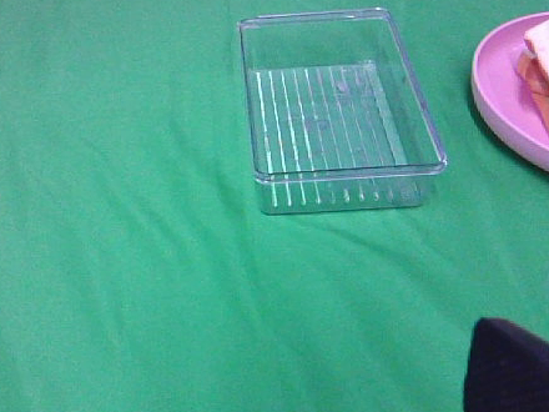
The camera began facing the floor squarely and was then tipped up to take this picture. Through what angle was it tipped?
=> ~39°
